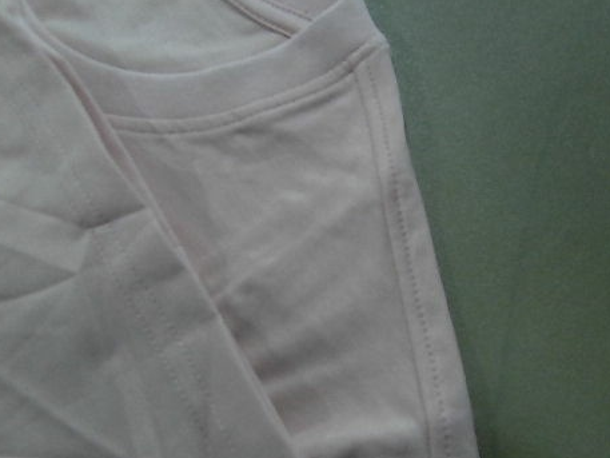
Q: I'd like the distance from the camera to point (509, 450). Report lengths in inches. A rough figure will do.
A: 6 in
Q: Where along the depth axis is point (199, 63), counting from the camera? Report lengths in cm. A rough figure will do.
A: 20 cm
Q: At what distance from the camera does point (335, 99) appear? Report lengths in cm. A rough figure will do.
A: 19 cm
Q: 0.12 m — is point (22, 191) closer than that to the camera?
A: no
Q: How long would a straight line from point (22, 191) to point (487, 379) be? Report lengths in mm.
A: 150 mm
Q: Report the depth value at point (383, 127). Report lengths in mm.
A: 186 mm
